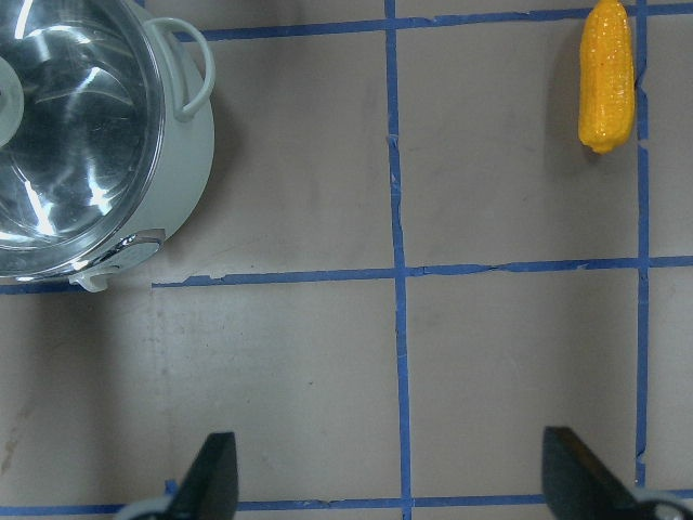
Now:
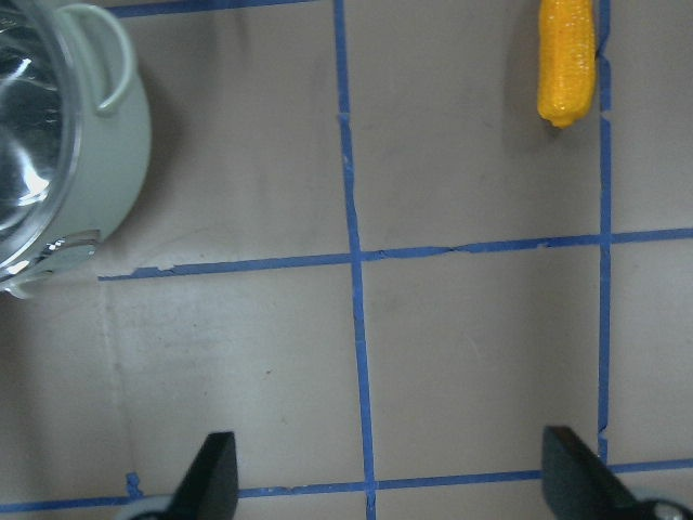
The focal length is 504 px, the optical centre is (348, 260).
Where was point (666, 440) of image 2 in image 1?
out of view
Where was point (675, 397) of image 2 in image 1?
out of view
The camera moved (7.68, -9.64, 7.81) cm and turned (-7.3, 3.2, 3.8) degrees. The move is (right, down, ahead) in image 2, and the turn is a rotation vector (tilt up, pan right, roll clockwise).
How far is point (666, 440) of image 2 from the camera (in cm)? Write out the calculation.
In image 1: out of view, so can't triangulate
Depth ≈ 45.7 cm
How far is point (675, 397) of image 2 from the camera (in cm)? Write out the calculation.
In image 1: out of view, so can't triangulate
Depth ≈ 44.9 cm
